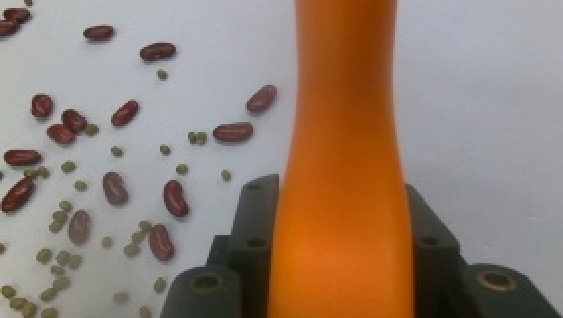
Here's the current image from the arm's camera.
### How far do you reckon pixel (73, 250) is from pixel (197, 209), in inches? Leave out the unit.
2.0

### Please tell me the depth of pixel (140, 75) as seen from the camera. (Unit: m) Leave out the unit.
0.214

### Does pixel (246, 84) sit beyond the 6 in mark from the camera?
yes

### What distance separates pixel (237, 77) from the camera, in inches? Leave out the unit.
8.1

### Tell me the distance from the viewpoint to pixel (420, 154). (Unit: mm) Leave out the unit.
176

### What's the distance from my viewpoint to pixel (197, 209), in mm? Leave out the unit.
174

